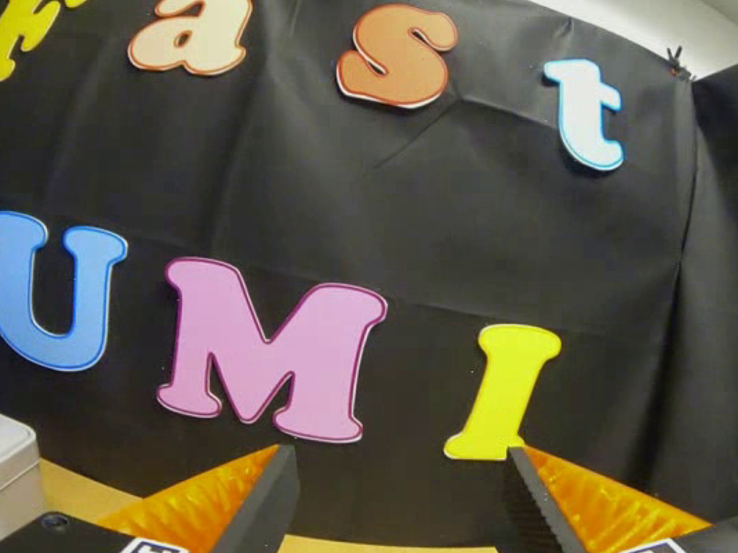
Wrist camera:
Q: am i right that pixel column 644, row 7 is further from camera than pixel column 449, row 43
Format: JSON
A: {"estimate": true}
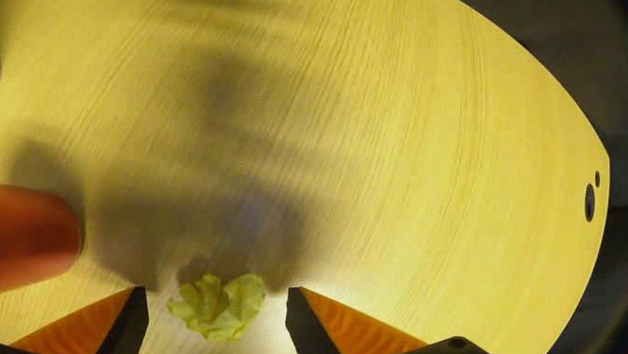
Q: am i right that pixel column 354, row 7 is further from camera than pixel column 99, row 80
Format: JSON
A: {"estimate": true}
